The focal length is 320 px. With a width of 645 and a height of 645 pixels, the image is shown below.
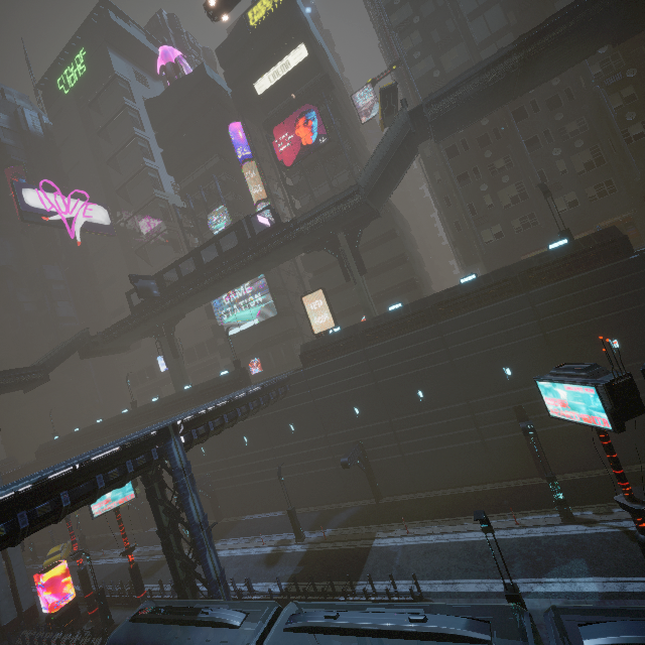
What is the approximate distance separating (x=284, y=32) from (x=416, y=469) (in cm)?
4963

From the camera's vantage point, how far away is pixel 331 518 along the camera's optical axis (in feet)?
85.5

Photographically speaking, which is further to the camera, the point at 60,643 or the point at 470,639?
the point at 60,643

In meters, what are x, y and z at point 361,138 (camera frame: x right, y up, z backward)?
(5.67, 26.88, -47.12)

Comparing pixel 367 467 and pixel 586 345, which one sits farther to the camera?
pixel 367 467

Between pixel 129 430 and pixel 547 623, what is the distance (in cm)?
4270

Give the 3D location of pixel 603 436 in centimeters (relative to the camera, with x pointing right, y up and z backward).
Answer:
(911, -371, -1047)

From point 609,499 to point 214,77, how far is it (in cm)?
6029

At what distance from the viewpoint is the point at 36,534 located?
50.3m

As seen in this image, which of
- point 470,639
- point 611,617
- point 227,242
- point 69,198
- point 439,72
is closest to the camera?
point 470,639

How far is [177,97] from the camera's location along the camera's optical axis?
46.0 meters

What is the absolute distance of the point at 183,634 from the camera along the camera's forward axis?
13.5 m

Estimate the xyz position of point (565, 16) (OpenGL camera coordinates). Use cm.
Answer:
(1482, 1863, -1964)

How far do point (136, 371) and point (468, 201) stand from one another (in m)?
60.8

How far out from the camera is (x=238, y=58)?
41438 millimetres

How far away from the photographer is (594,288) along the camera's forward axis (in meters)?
19.7

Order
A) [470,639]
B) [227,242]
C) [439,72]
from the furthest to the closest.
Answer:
[227,242]
[439,72]
[470,639]

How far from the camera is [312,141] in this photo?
1427 inches

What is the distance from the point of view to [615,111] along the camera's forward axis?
26188mm

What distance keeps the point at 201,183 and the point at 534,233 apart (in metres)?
42.5

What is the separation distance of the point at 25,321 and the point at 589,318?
94760mm

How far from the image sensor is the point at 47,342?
234ft

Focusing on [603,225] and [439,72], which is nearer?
[603,225]
